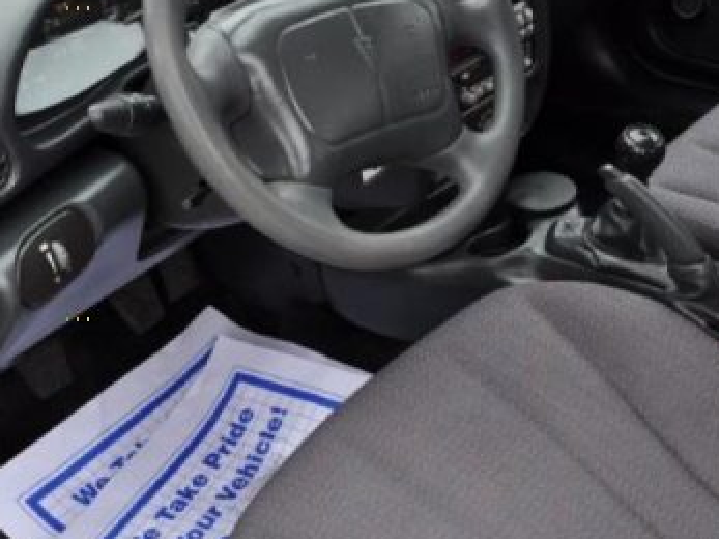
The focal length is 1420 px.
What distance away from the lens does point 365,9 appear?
145 centimetres

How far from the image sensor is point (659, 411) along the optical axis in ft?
4.82

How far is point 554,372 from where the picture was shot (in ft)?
4.89

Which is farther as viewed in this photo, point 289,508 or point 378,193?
point 378,193

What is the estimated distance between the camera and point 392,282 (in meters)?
2.11

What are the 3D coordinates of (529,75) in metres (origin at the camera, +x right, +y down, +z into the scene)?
(0.25, -0.29, 2.07)

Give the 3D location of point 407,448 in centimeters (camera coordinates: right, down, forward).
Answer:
(5, 18, 143)

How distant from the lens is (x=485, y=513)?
136 centimetres

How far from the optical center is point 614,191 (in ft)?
5.70

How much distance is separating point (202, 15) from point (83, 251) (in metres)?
0.36

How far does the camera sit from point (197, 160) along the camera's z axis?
131 cm

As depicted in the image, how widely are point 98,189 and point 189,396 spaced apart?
2.02ft

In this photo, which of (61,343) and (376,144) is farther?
(61,343)

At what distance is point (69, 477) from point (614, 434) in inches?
34.1

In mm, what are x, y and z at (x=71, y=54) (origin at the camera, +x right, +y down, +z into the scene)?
(-311, -233, 1564)

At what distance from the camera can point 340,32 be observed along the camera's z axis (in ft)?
4.68

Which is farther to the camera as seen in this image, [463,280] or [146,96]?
[463,280]

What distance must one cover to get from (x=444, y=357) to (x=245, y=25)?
410 mm

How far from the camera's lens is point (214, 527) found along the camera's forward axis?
1.87m

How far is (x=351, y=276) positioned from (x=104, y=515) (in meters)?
0.51

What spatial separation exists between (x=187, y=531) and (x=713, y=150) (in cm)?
86
